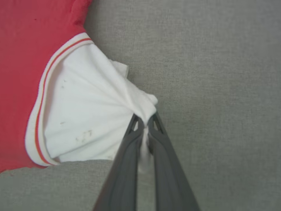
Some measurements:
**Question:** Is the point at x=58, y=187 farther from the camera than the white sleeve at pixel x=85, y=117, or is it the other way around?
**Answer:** point at x=58, y=187

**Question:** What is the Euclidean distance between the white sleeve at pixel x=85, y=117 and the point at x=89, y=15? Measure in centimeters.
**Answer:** 15.7

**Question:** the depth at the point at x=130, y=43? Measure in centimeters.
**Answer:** 18.7

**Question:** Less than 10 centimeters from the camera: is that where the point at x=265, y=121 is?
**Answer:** no

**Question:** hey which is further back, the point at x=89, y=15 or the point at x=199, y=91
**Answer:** point at x=89, y=15

